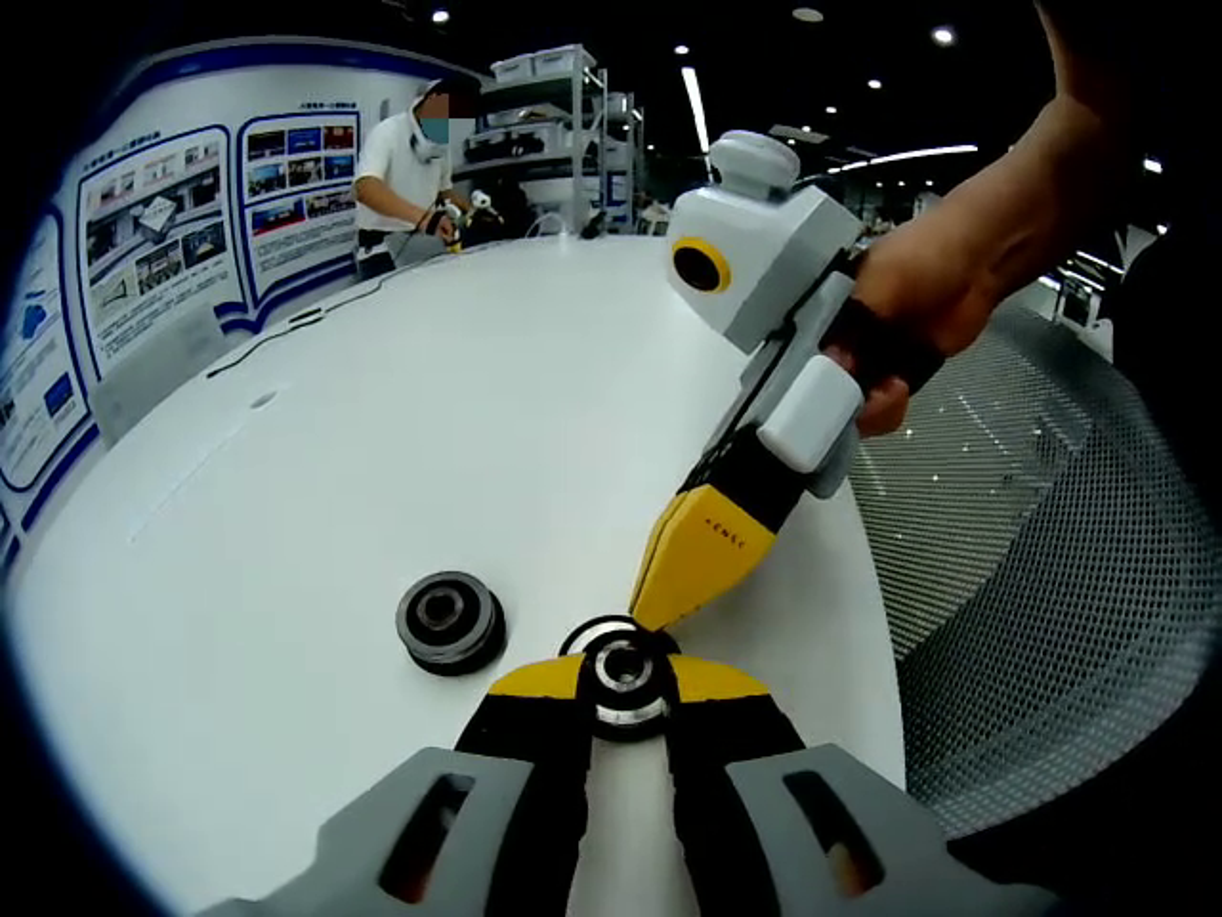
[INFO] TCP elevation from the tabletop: 0.03m.
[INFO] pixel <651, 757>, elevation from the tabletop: 0.00m.
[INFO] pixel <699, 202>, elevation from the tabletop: 0.15m.
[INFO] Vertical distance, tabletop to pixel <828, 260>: 0.14m.
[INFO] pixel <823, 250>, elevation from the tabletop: 0.14m.
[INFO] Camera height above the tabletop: 0.15m.
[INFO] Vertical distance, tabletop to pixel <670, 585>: 0.05m.
